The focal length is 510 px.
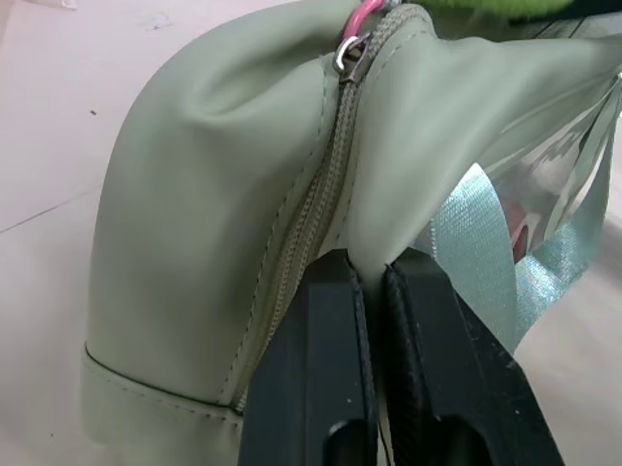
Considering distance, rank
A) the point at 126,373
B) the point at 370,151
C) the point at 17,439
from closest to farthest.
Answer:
the point at 370,151 < the point at 126,373 < the point at 17,439

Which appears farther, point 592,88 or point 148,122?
point 592,88

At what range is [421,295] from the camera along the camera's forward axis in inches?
2.86

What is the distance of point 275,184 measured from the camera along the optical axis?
0.349 feet

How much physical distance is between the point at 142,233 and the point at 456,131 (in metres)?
0.07

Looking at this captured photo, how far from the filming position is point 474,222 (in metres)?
0.11

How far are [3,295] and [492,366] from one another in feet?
0.70

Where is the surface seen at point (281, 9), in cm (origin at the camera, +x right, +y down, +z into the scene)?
(-0.7, -5.0, 11.5)

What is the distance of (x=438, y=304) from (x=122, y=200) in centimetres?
7.3

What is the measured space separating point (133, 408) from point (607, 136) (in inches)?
7.55

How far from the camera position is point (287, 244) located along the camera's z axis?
109mm

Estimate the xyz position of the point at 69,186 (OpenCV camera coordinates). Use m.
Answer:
(-0.127, -0.025, 0.270)

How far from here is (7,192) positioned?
0.25 metres

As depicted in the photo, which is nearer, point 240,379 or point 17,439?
point 240,379

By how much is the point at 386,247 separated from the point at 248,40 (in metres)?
0.06

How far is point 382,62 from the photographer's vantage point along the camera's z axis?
0.10 m

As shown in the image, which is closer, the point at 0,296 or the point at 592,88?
the point at 592,88

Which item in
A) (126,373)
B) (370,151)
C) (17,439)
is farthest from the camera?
(17,439)

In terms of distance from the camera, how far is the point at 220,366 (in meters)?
0.12

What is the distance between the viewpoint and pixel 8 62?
33.7 cm

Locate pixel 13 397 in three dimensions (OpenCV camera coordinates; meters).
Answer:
(-0.108, 0.060, 0.185)

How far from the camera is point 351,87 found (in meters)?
0.10

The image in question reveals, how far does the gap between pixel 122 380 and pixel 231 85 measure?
0.250 feet
